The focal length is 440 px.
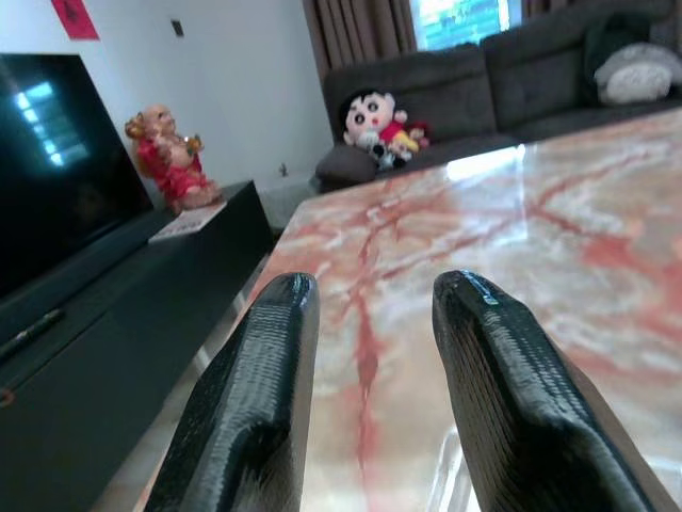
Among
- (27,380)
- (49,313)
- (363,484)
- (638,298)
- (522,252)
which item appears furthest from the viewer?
(49,313)

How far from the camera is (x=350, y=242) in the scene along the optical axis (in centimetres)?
57.1

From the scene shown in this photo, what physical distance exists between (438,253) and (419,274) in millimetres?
45

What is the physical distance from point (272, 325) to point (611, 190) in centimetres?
54.4

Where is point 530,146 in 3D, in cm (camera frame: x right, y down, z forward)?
(32.3, -19.0, 74.5)

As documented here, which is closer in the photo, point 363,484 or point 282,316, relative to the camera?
point 282,316

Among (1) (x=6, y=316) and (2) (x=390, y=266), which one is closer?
(2) (x=390, y=266)

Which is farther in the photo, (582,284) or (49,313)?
(49,313)

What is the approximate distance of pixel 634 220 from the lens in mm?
421

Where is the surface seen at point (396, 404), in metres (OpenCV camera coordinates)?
(0.036, 0.099, 0.289)

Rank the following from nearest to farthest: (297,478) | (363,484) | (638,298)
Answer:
(297,478) < (363,484) < (638,298)

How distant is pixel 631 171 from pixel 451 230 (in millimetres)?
241

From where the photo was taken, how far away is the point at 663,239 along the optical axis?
377 mm

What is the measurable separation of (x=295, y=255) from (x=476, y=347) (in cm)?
51.7

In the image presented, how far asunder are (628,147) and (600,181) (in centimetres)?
13.7

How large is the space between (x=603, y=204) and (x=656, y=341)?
0.239 m

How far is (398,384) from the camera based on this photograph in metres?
0.305

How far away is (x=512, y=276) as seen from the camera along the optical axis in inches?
15.30

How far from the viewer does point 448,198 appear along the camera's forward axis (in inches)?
24.27

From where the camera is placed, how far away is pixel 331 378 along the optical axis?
1.091ft

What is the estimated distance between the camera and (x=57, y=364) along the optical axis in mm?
889

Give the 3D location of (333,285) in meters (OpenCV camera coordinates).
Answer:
(-0.012, 0.032, 0.472)

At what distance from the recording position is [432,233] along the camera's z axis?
20.58 inches
